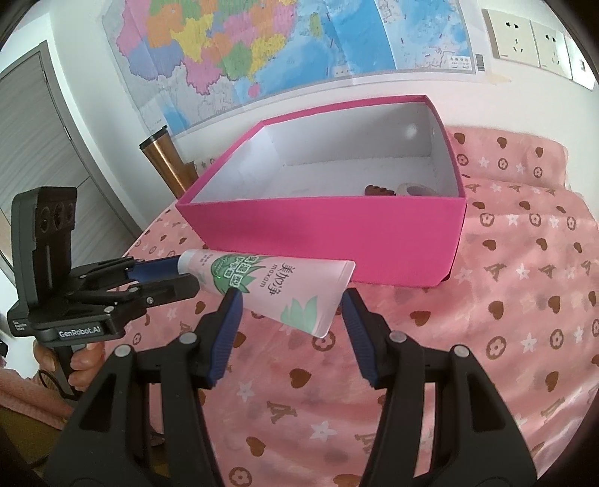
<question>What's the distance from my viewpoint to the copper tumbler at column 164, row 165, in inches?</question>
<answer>19.3 inches.</answer>
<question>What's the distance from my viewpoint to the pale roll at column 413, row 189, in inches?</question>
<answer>9.8 inches.</answer>
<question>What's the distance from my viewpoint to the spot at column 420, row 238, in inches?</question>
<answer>5.7 inches.</answer>
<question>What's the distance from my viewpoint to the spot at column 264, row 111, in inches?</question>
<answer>16.8 inches.</answer>
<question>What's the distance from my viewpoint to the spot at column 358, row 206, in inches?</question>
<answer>5.9 inches.</answer>
